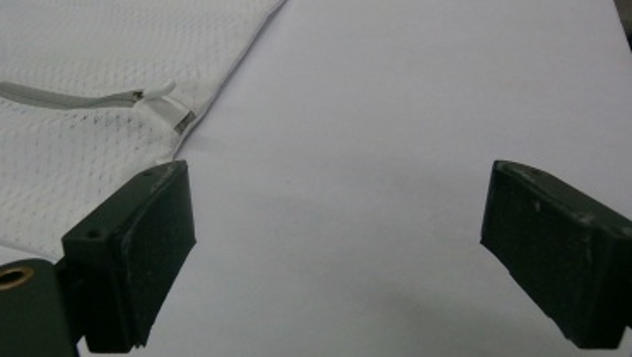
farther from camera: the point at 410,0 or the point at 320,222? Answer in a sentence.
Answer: The point at 410,0 is further away.
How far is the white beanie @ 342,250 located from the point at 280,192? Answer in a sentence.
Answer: I can't answer that: there isn't a white beanie in the photo.
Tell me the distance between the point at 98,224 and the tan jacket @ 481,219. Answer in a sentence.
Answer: The camera can't see the tan jacket from here.
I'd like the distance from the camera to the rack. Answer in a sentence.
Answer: I'd need a view that shows the rack, and this one doesn't.
